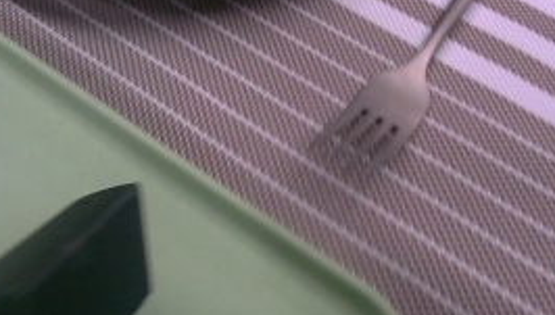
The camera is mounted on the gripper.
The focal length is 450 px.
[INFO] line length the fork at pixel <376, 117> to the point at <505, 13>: 7 centimetres.
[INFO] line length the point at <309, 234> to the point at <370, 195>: 2 centimetres.
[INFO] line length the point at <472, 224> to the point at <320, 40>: 8 centimetres.
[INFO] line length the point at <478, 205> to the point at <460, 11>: 8 centimetres.
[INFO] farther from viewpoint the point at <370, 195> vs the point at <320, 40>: The point at <320, 40>.
